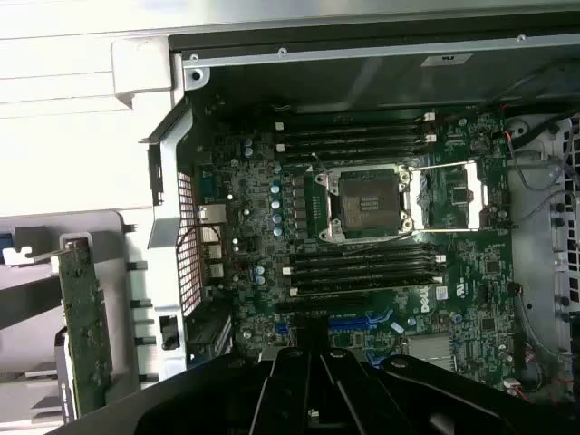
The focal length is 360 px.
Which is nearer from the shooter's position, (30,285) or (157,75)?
(157,75)

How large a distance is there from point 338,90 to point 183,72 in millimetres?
138

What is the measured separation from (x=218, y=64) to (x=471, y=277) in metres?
0.306

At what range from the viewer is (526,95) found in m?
0.332

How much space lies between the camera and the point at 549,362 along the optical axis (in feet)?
1.174

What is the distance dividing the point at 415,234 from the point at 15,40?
1.466ft

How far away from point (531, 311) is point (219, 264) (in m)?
0.324

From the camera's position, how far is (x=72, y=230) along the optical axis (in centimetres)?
36.1

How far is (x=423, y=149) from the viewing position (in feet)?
1.139

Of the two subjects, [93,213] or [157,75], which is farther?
[93,213]

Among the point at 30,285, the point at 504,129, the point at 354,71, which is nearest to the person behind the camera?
the point at 354,71

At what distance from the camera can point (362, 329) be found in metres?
0.353

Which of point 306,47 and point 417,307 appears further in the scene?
point 417,307

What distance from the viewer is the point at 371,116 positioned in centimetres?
34.7

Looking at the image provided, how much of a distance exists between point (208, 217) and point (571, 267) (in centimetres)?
36.3

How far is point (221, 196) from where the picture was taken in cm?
34.5

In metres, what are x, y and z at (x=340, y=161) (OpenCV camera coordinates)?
(0.050, -0.059, 0.348)

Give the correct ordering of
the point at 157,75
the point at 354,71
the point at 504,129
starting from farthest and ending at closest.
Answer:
the point at 504,129 > the point at 354,71 > the point at 157,75

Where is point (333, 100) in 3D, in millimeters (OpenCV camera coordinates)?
(40, -109, 318)

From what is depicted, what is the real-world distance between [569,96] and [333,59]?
0.284 m

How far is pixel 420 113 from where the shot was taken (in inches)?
13.61

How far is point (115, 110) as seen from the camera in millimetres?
361

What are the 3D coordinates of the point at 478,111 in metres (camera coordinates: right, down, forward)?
(0.187, -0.109, 0.349)
